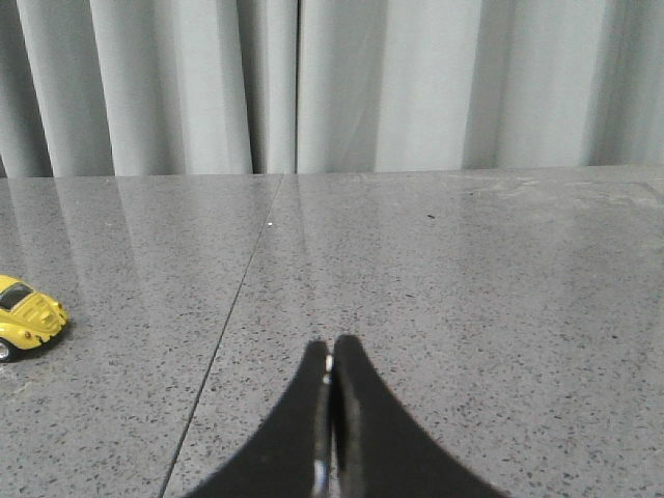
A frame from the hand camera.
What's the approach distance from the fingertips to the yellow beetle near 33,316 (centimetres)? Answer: approx. 16.9 centimetres
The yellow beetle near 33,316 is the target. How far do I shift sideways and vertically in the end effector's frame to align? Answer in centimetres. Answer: left: 17.9 centimetres; down: 8.0 centimetres
